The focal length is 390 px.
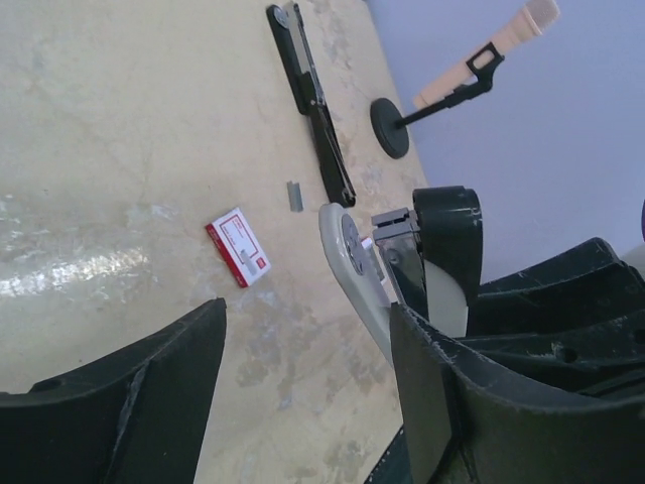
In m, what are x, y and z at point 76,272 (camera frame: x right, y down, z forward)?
(-0.172, 0.019, 0.264)

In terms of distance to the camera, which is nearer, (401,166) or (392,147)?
(392,147)

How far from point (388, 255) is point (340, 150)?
372mm

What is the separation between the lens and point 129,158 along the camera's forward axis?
0.315 meters

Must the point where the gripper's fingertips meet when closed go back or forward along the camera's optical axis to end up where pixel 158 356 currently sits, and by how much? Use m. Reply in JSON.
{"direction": "back", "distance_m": 0.059}

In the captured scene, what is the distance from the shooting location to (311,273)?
460 millimetres

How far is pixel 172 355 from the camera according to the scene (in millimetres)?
94

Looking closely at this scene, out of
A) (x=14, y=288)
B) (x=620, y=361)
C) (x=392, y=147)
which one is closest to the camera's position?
(x=620, y=361)

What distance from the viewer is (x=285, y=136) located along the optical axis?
0.484 m

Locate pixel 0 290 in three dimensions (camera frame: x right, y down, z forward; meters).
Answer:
(-0.195, 0.027, 0.231)

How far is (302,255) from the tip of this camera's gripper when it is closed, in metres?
0.309

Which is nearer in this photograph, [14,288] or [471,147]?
[14,288]

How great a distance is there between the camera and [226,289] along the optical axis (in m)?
0.359

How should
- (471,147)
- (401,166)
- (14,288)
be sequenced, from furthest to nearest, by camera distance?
1. (471,147)
2. (401,166)
3. (14,288)

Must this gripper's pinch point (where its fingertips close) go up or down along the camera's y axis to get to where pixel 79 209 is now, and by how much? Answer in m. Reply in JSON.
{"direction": "up", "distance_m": 0.050}

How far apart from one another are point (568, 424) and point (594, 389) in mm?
195

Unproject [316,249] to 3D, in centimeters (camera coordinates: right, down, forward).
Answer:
(-1.5, 0.5, 47.7)

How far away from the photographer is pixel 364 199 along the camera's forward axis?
0.599 metres

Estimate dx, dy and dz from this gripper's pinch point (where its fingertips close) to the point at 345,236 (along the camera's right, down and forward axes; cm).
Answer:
(1.5, -2.8, 2.3)

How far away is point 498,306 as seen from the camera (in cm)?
23.1

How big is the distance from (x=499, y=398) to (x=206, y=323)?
87 millimetres

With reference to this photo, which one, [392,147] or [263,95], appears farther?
[392,147]

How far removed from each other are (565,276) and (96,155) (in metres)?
0.331

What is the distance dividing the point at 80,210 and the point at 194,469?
23.1 cm

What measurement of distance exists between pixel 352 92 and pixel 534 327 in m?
0.524

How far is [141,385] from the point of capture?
7.8 centimetres

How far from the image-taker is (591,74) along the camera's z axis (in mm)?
660
